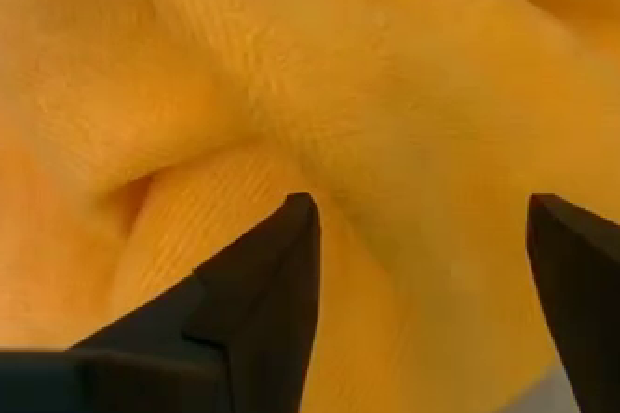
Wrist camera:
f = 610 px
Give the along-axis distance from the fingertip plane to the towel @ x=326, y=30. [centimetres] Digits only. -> 3
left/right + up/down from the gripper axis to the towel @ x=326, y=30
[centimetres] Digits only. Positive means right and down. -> (-2, -3)
